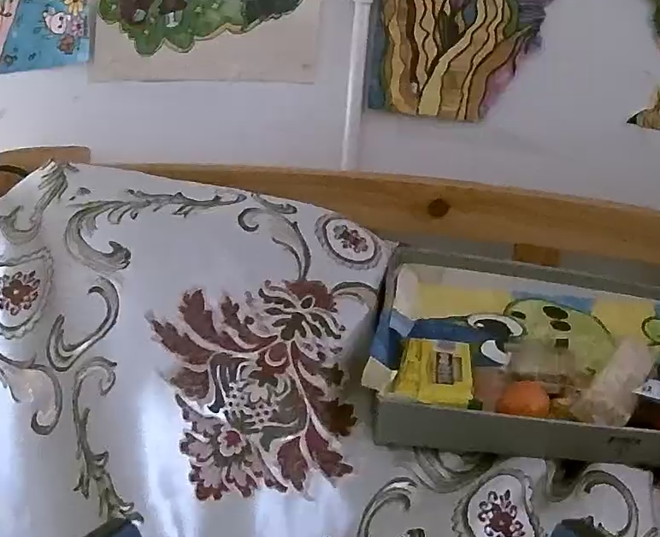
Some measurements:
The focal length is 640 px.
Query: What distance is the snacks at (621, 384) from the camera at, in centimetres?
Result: The image puts the snacks at (621, 384) at a depth of 40.9 cm.
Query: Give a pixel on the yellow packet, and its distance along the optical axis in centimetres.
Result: (440, 368), 43.1 cm
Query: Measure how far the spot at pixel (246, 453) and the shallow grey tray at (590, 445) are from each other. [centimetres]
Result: A straight line from the spot at pixel (246, 453) to the shallow grey tray at (590, 445) would be 22.5 cm long.
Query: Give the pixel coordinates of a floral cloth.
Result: (103, 377)
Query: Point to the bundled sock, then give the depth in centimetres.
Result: I don't see any bundled sock in this image.
